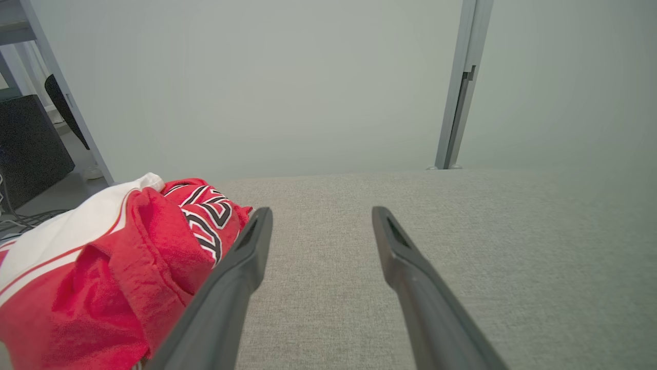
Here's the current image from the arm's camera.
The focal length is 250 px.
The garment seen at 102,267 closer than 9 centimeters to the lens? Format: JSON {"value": false}
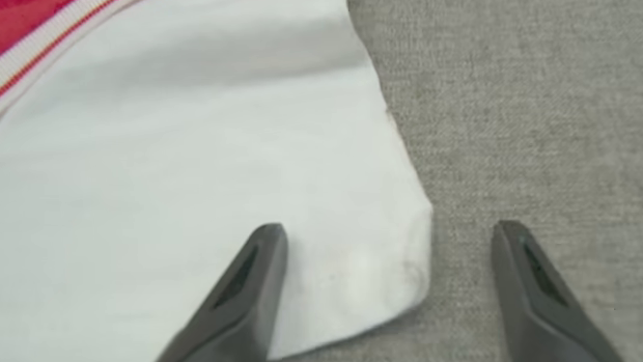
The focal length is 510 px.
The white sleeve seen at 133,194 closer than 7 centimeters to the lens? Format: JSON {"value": false}
